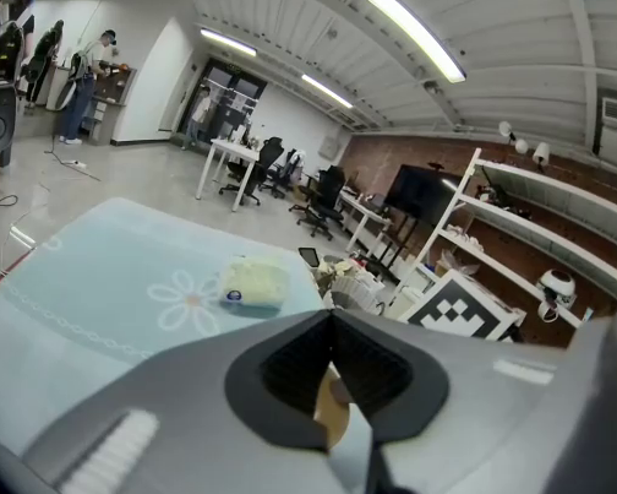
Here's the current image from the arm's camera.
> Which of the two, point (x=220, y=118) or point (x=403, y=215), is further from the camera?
Point (x=220, y=118) is the more distant one.
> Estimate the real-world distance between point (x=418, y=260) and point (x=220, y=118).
~552 centimeters
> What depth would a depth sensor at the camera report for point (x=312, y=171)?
Approximately 503 centimeters.
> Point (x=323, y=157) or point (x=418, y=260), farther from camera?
Probably point (x=323, y=157).
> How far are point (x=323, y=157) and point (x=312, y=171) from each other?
It comes to 51 centimeters.
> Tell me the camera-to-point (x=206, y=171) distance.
About 194 centimeters from the camera.
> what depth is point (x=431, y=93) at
Point (x=431, y=93) sits about 166 centimeters away.
